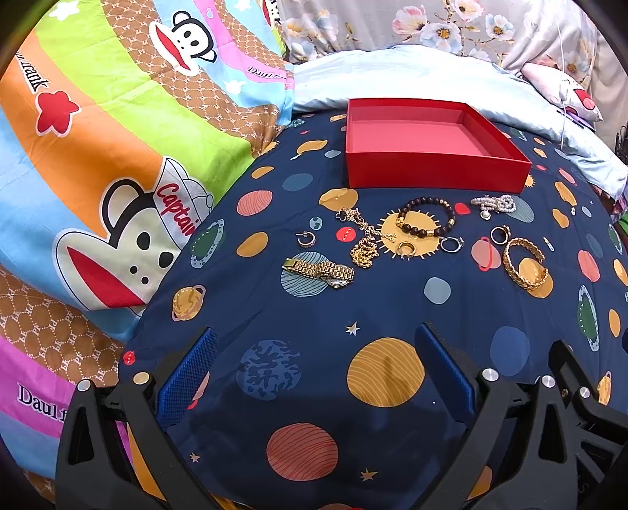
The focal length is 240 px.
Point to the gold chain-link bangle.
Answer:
[524,264]

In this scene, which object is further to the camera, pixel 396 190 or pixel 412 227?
pixel 396 190

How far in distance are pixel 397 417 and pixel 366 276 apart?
12.0cm

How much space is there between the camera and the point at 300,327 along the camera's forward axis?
0.186m

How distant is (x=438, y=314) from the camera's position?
0.170m

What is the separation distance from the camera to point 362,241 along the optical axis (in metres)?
0.228

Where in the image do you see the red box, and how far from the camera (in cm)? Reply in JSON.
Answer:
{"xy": [432, 173], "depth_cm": 24.2}

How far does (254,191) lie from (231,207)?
0.039m

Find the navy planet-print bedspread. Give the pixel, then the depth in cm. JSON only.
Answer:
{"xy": [393, 306], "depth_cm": 18.3}

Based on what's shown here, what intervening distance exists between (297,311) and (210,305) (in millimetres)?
87

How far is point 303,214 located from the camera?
266 mm

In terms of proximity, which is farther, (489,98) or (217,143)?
(489,98)

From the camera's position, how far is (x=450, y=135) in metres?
0.344

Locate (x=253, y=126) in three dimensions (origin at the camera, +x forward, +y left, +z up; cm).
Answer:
(39.6, 11.4, 24.1)

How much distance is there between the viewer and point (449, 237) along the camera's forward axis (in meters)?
0.212

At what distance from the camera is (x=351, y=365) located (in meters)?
0.159

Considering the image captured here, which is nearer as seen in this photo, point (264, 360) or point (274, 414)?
point (274, 414)

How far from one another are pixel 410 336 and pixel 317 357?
72mm

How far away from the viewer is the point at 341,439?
0.126 metres

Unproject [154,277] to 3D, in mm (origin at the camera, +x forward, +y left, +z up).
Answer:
(242, 190, -27)
